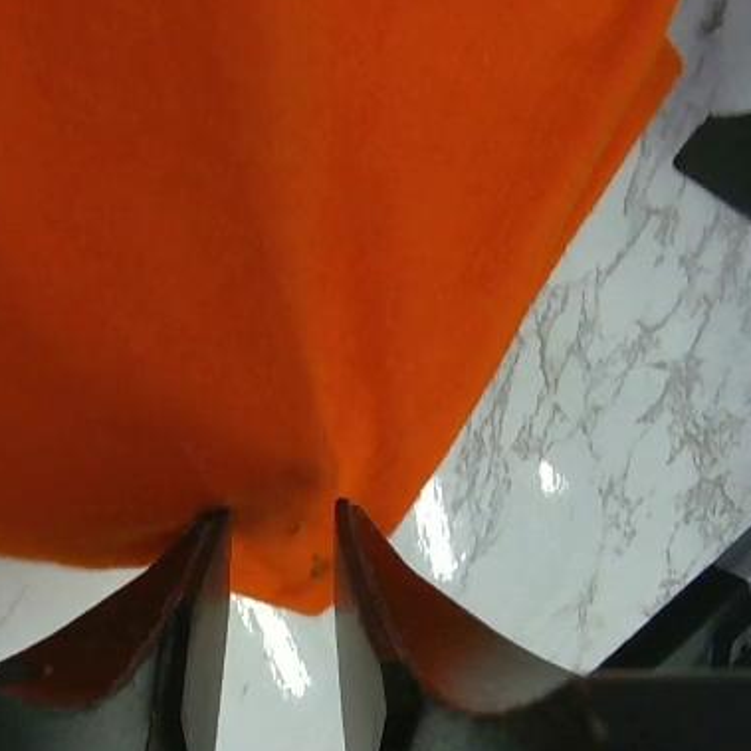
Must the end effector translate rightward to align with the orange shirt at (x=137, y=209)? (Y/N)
N.
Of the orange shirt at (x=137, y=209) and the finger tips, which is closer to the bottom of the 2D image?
The finger tips.
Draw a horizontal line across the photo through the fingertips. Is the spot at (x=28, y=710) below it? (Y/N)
Y.
